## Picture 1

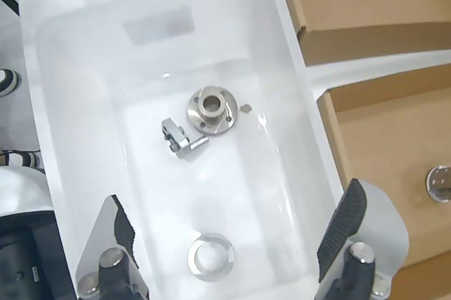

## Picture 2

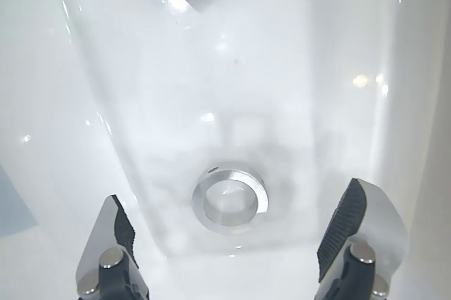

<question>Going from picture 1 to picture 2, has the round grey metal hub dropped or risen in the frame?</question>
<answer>dropped</answer>
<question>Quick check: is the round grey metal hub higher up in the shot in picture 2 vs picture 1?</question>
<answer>no</answer>
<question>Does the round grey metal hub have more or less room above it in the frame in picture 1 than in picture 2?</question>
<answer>less</answer>
